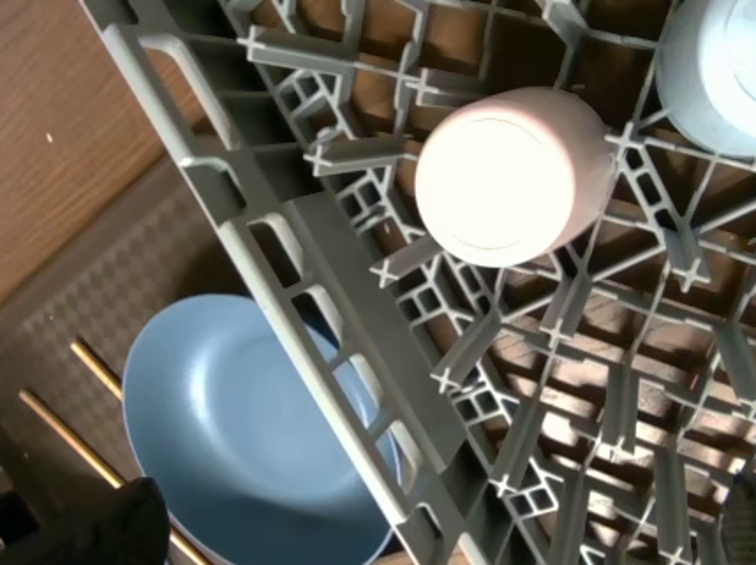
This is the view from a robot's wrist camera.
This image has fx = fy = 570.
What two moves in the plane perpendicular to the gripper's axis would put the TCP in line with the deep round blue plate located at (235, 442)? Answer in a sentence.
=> The sideways and vertical offset from the gripper's axis to the deep round blue plate located at (235, 442) is 146 millimeters left and 188 millimeters down.
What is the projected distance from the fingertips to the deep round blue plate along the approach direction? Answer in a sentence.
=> The along-axis distance from the fingertips to the deep round blue plate works out to 269 millimeters.
